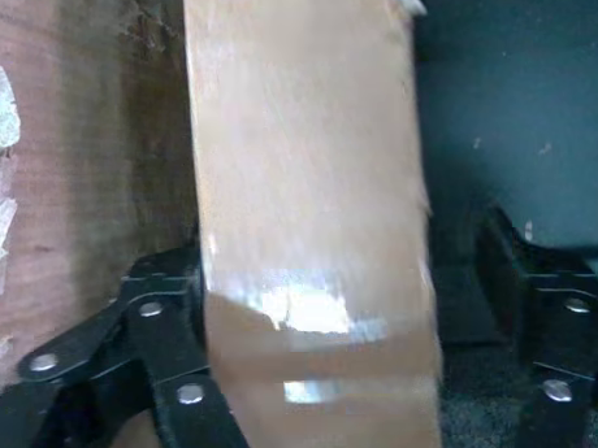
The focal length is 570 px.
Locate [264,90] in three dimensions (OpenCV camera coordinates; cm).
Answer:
(-0.8, -3.0, 12.7)

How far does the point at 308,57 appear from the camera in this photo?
12.5 cm

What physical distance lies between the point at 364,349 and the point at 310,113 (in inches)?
2.12

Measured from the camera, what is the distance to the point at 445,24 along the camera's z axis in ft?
1.05

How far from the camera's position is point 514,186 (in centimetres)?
32.0

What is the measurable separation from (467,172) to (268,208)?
0.739ft

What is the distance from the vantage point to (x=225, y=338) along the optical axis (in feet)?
0.42

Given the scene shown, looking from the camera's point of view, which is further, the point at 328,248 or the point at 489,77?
the point at 489,77

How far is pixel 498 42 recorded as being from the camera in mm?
315

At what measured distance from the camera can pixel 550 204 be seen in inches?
12.41

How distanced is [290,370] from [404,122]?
0.06 m

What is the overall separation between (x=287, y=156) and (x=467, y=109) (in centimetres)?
22.6

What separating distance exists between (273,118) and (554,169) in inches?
9.44

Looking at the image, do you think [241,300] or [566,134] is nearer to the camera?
[241,300]

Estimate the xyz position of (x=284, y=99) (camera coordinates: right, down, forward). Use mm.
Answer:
(-3, -28, 126)

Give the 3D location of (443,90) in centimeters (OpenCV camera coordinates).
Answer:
(8.4, -7.8, 32.5)

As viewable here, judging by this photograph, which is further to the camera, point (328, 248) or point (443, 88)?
point (443, 88)

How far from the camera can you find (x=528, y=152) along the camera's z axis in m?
0.32

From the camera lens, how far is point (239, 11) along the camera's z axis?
0.417 ft

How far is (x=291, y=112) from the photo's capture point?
126 millimetres
